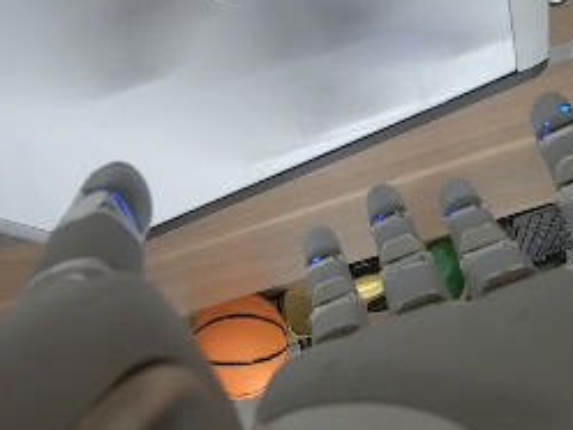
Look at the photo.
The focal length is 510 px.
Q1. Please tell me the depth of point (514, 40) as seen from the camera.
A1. approximately 21.6 centimeters

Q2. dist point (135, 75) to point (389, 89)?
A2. approximately 11.1 centimeters

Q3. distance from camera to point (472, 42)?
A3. approximately 21.0 centimeters

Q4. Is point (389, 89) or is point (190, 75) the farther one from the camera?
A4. point (389, 89)

